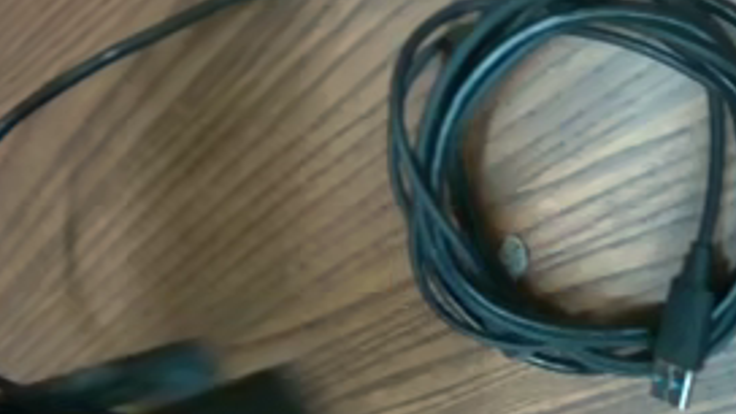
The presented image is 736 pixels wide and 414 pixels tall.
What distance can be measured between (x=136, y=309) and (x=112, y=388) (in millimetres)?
143

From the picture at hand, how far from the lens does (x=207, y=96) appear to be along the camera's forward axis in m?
0.327

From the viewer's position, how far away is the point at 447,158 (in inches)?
11.03

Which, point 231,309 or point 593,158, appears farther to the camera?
point 231,309

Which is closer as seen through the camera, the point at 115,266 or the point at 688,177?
the point at 688,177

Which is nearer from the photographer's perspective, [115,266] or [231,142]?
[231,142]

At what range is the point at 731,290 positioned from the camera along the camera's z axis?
0.251 meters

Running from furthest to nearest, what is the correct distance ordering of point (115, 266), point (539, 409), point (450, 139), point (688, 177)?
point (115, 266) → point (539, 409) → point (450, 139) → point (688, 177)

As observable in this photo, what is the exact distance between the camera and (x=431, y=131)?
0.277 m

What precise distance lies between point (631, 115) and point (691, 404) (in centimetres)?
9.6

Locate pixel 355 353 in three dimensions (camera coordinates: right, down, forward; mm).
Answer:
(-4, 54, 327)

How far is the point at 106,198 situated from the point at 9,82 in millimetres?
61

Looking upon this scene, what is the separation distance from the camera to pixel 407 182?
0.291m

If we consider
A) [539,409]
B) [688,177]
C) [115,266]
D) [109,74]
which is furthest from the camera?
[115,266]

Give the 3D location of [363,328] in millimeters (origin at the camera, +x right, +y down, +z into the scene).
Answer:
(-1, 45, 323)

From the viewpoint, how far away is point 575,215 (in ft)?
0.902

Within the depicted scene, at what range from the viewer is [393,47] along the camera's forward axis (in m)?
0.289

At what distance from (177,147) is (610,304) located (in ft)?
0.557

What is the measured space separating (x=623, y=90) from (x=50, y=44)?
22.1 cm

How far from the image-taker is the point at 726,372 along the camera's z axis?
0.868ft

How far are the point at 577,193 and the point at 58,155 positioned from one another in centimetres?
21.2

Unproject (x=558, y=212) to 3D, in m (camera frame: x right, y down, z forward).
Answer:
(0.062, 0.002, 0.277)

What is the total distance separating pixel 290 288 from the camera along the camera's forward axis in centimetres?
33.3
